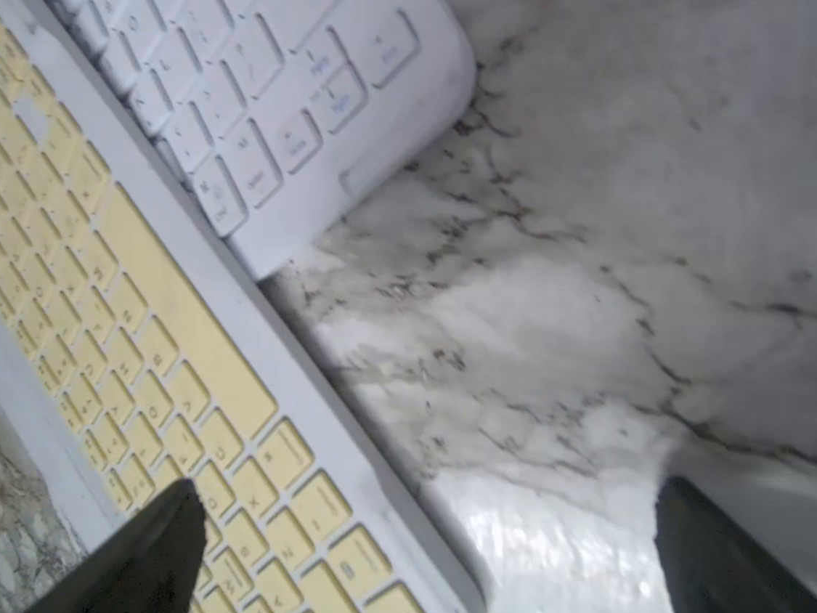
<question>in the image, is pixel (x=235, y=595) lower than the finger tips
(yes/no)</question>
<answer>Yes.</answer>
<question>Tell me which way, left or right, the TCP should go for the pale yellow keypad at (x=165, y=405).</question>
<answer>Left.</answer>
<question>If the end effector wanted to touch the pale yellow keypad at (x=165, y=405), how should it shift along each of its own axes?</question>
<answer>Left 9.0 centimetres / down 3.0 centimetres / forward 5.9 centimetres.</answer>
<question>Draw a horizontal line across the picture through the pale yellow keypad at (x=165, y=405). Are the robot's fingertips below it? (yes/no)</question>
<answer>Yes.</answer>
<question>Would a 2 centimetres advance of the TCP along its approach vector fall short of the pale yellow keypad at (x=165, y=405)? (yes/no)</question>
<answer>Yes.</answer>
